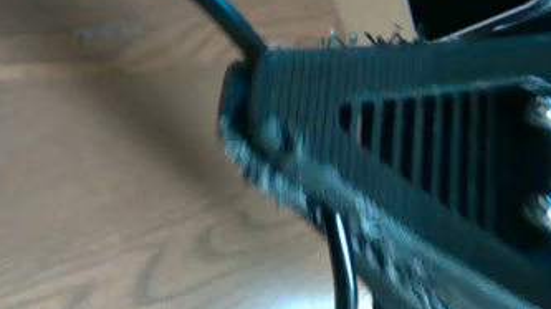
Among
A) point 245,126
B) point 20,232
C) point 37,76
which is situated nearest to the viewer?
point 245,126

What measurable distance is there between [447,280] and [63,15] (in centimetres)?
48.6

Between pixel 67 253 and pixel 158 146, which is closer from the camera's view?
pixel 67 253

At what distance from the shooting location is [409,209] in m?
0.09

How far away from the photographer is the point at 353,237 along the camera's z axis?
0.10 meters

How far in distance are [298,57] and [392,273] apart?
0.05 m

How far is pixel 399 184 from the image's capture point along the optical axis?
0.09m

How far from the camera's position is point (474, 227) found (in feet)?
0.32

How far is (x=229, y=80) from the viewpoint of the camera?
0.09 metres

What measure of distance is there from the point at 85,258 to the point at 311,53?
16.48 inches

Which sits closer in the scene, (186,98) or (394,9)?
(186,98)

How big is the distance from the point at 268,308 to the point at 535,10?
534 millimetres

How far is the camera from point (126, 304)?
0.48 m

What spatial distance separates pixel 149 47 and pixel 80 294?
0.27 meters

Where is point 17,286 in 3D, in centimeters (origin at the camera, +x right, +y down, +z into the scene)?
(-20.1, 10.3, 40.6)

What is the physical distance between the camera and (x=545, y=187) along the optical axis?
106 mm

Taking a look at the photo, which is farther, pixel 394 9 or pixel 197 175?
pixel 394 9

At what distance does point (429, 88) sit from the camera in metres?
0.10

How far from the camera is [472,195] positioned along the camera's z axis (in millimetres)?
104

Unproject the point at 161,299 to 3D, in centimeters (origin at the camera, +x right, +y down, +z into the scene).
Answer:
(-11.0, 14.0, 51.0)

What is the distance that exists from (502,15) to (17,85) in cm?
40.7

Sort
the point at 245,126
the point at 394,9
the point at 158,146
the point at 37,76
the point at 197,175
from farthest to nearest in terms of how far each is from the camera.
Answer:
the point at 394,9 → the point at 197,175 → the point at 158,146 → the point at 37,76 → the point at 245,126

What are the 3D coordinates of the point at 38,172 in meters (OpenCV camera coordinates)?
(-0.198, 0.015, 0.442)
